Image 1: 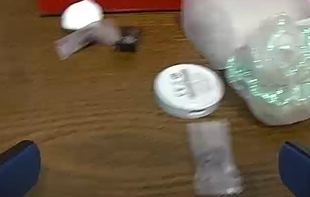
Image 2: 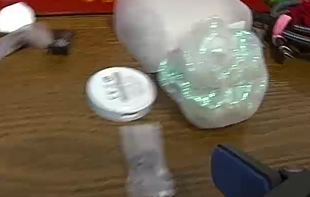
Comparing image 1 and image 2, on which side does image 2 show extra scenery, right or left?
right
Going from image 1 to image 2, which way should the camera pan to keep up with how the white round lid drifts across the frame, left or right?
left
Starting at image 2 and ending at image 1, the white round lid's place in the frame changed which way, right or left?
right
